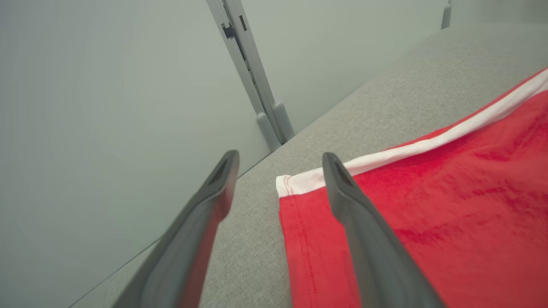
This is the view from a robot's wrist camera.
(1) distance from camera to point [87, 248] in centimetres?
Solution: 52.1 cm
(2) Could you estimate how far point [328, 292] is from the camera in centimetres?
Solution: 15.3 cm
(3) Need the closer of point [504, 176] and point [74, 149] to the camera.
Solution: point [504, 176]
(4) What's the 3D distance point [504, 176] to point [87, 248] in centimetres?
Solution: 79.1 cm
